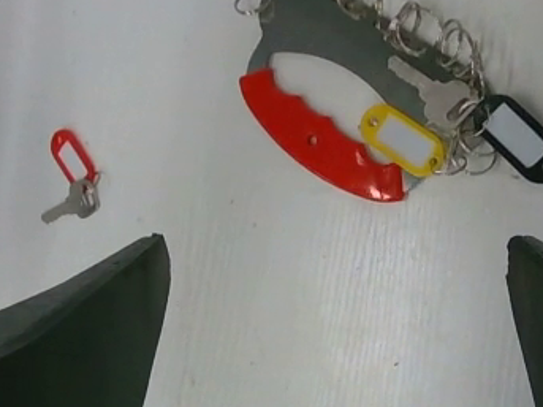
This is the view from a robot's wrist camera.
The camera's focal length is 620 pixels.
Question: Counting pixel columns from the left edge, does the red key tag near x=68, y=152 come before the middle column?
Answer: Yes

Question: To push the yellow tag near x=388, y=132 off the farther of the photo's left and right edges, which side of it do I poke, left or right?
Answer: Right

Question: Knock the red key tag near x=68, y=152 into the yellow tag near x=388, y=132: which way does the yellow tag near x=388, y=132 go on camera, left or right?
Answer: Right

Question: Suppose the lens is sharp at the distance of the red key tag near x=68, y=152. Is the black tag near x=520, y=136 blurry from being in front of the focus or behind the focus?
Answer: In front of the focus

